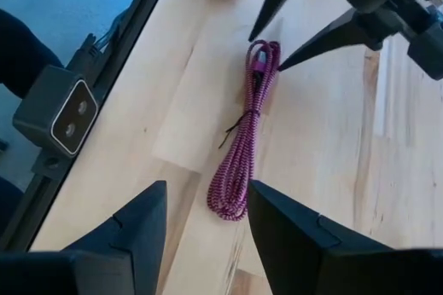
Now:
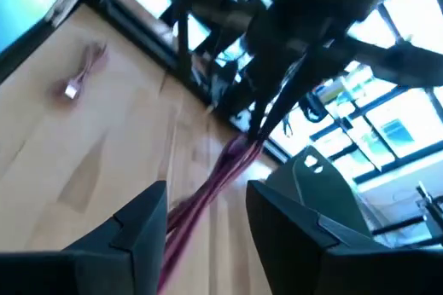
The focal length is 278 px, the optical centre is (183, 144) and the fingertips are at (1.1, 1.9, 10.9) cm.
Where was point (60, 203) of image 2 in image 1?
[237, 106]
